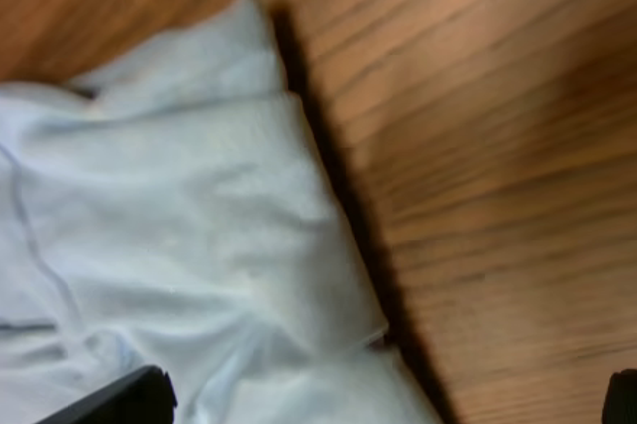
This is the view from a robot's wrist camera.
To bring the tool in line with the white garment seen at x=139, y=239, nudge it left.
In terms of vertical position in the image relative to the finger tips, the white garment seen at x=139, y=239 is further up.
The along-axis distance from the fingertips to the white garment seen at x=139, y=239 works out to 9.7 centimeters.
